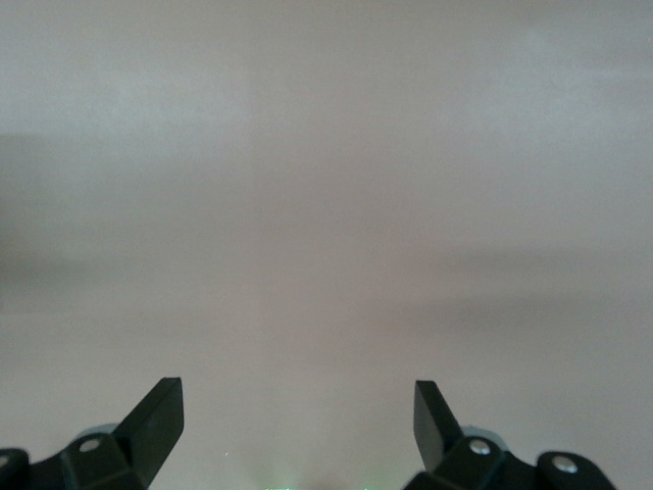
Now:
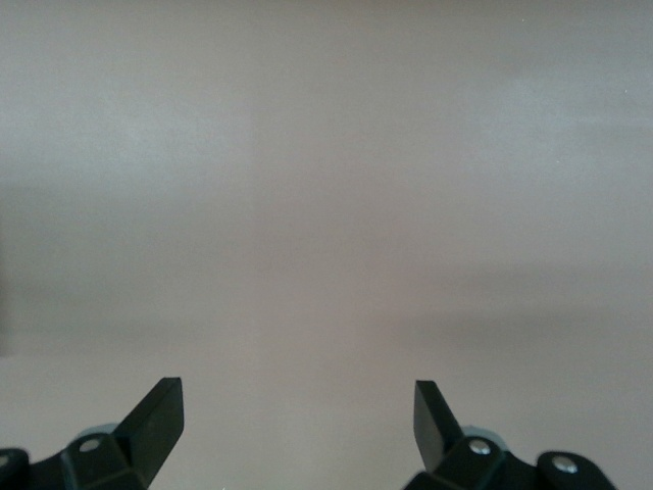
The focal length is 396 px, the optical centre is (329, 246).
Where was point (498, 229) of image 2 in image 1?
[507, 189]
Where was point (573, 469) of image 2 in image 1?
on the gripper
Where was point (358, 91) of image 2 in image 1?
[361, 42]
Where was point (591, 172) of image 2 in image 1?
[607, 128]
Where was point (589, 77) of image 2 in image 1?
[609, 24]
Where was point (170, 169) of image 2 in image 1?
[165, 128]
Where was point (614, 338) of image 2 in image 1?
[625, 303]
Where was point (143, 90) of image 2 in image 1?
[134, 43]
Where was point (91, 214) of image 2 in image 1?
[84, 176]
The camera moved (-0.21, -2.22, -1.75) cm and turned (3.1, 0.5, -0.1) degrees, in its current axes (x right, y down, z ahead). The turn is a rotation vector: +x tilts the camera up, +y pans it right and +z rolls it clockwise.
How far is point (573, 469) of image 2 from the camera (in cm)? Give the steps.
In image 1: it moves with the camera, so can't triangulate
Estimated depth ~ 9.3 cm
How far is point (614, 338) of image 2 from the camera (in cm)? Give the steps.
In image 1: (625, 303)
Lens distortion: small
Corrected for the turn = (625, 303) rotated by (-3.1, -0.5, 0.1) degrees = (622, 325)
Shift in y = 325 - 338 = -13 px
Pixels from centre = 325 - 246 = 79 px
Depth = (focal length * move down - pixels from centre * move ahead) / shift = (396 * (-2.22) - 79 * (-1.75)) / (-13) = (-879.12 - (-138.25)) / (-13) = -740.87 / (-13) = 57.0 cm
